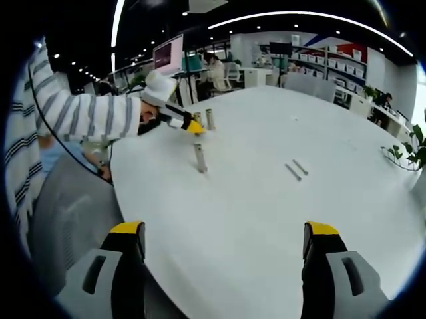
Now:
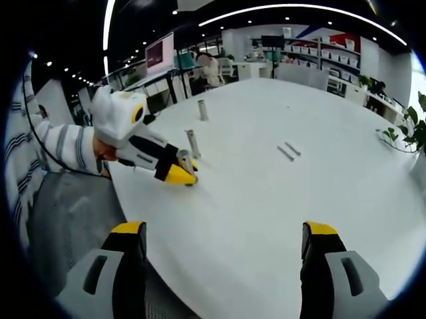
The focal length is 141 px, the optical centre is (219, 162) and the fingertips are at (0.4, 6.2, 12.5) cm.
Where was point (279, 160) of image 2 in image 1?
[286, 179]
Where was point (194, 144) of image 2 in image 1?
[201, 158]
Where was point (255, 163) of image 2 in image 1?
[262, 180]
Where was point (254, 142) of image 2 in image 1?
[261, 158]
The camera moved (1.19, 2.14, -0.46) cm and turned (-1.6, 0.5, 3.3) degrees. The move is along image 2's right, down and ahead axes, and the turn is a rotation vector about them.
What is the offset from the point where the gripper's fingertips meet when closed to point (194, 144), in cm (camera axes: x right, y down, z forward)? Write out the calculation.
Match in image 1: (201, 158)
Lens distortion: small
Corrected for the turn = (201, 158) rotated by (1.6, -0.5, -3.3) degrees = (199, 155)
Shift in y = 155 - 144 = 11 px
Pixels from centre = 155 - 162 = -7 px
Depth = (focal length * move down - pixels from centre * move ahead) / shift = (141 * 2.14 - (-7) * (-0.46)) / 11 = (301.74 - 3.22) / 11 = 298.52 / 11 = 27.1 cm
Right of the camera = (x - centre x) * depth / focal length = (194 - 219) * 27.1 / 141 = -4.8 cm
Down from the camera = (y - centre y) * depth / focal length = (144 - 162) * 27.1 / 141 = -3.5 cm
Offset = (right, down, depth) - fingertips = (-4.8, -3.5, 27.1) - (0.4, 6.2, 12.5) = (-5.2, -9.7, 14.6) cm
Between the fingers? no
